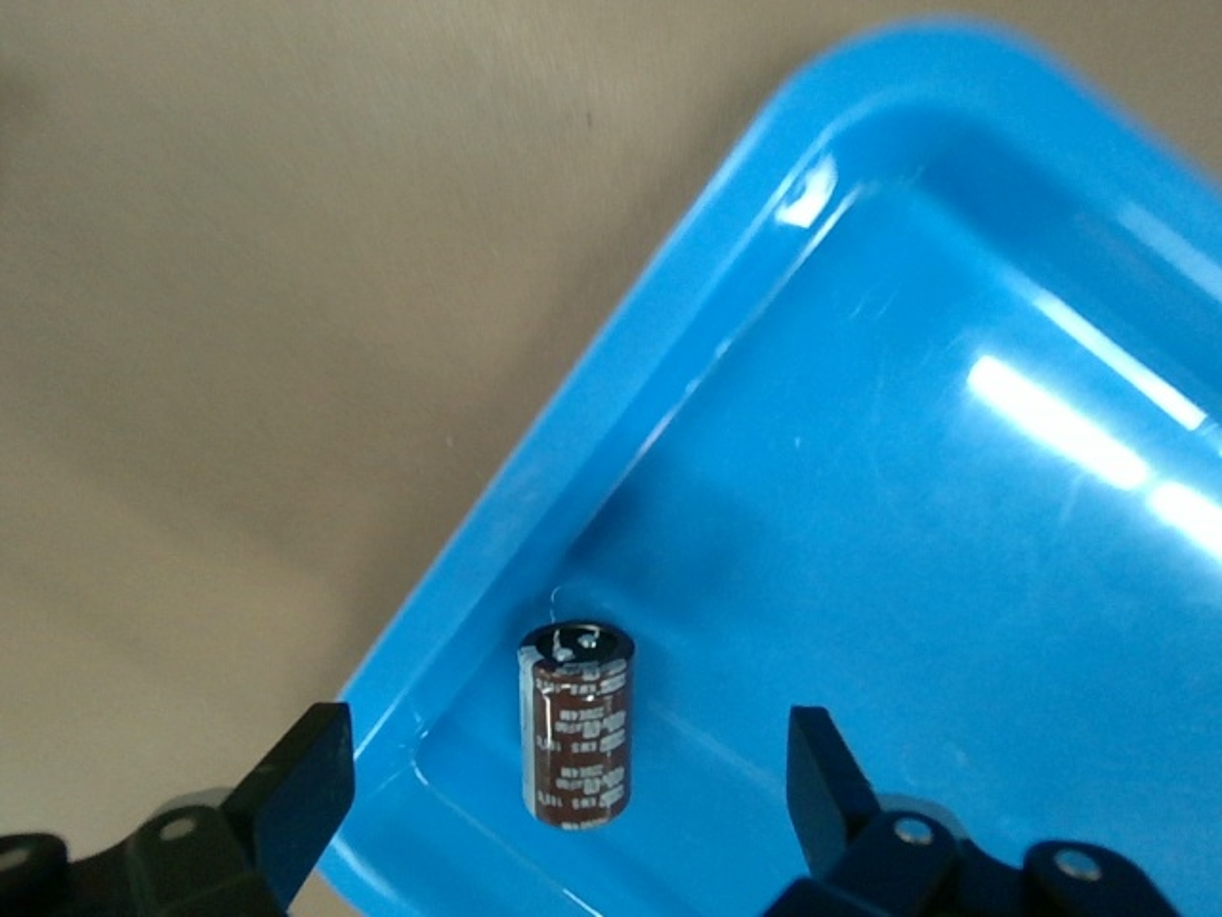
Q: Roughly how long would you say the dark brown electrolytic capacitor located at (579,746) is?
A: ~0.052 meters
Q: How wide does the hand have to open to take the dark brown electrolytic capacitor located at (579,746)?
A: ~0.027 meters
